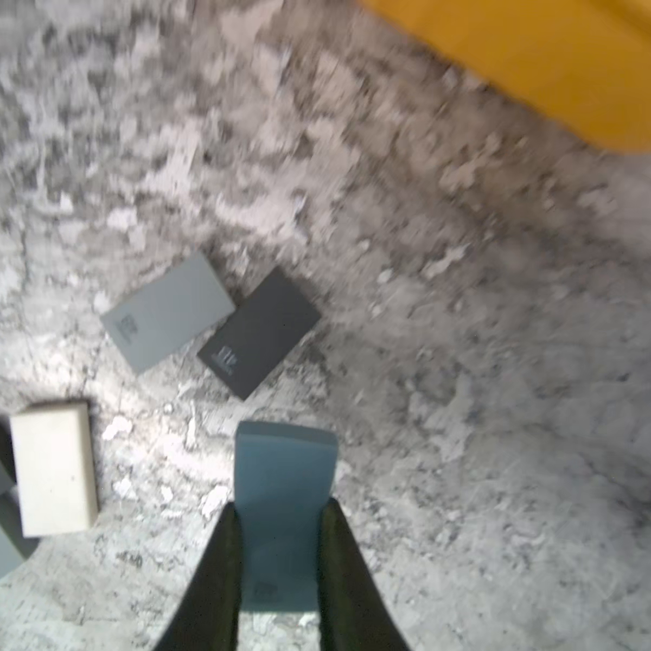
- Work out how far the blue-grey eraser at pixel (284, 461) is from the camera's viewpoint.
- Somewhere near 8.4 cm.
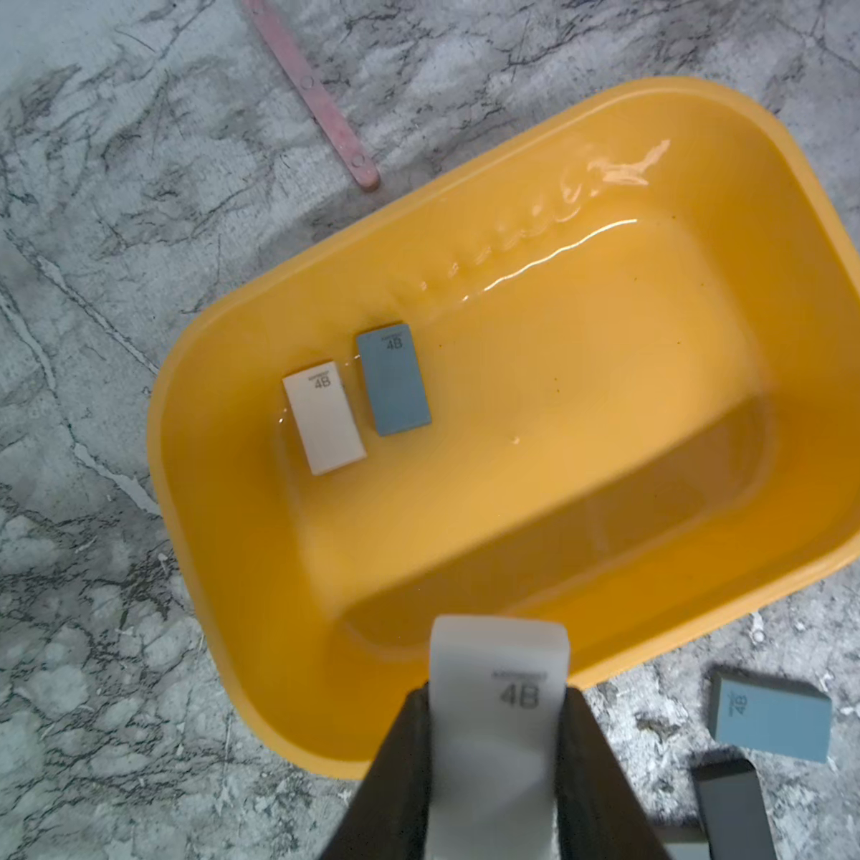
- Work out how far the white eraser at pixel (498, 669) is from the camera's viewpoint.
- Somewhere near 7.8 cm.
